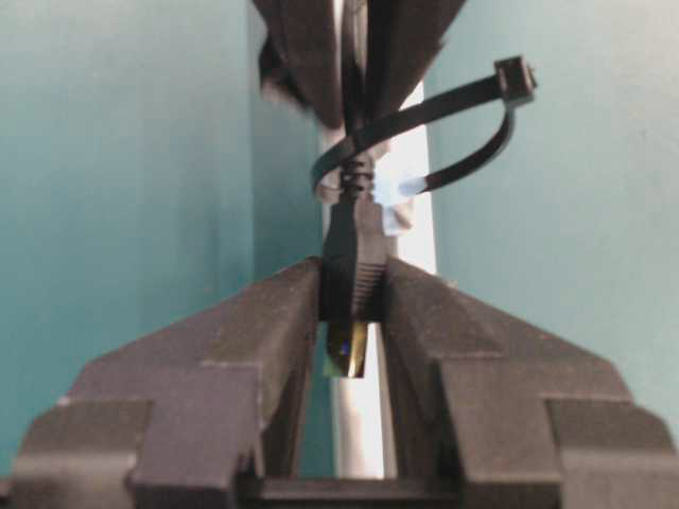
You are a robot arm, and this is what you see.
depth of pixel (250,252)
Roughly is fine. -> It's about 0.21m away.
depth of pixel (225,221)
Roughly is fine. -> It's about 0.21m away.
depth of pixel (123,306)
Roughly is fine. -> It's about 0.21m away.
depth of pixel (64,336)
Roughly is fine. -> It's about 0.20m away.
depth of pixel (543,70)
Roughly is fine. -> It's about 0.23m away.
depth of pixel (511,331)
Roughly is fine. -> It's about 0.09m away.
